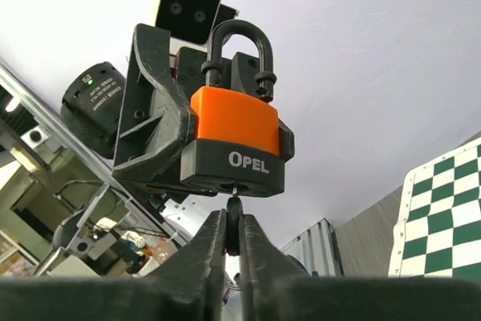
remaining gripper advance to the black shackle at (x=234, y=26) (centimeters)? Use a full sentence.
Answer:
The along-axis distance from the fingertips to the black shackle at (x=234, y=26) works out to 7.9 cm.
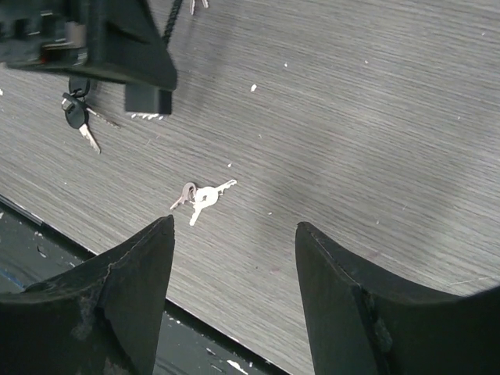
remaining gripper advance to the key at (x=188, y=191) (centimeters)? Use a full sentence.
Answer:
The along-axis distance from the fingertips to the key at (x=188, y=191) works out to 9.4 cm.
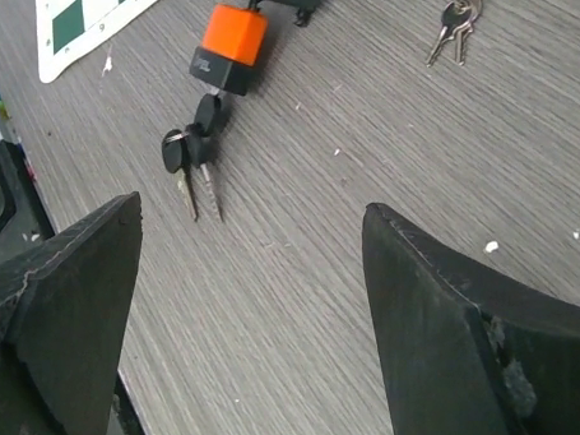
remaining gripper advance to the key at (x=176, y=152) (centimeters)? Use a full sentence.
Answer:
The along-axis distance from the fingertips to the key at (x=176, y=152) works out to 11.1 cm.
